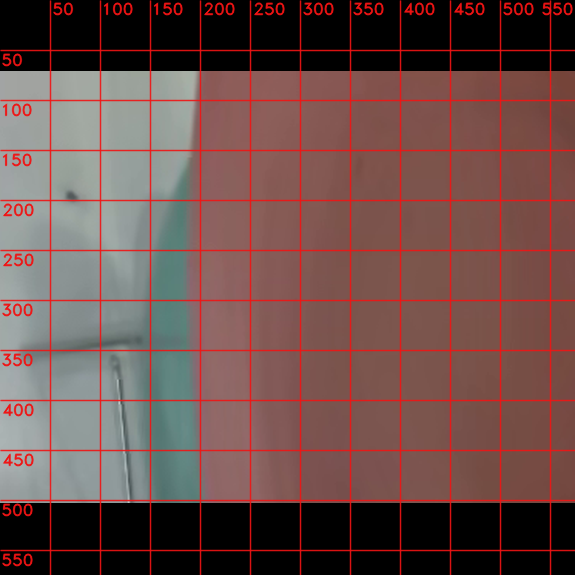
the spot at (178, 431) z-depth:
35.2 centimetres
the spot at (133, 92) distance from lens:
39.3 centimetres
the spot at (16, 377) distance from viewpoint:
34.9 centimetres
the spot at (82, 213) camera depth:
37.3 centimetres
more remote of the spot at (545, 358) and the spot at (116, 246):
the spot at (116, 246)
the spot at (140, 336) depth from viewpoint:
37.1 centimetres
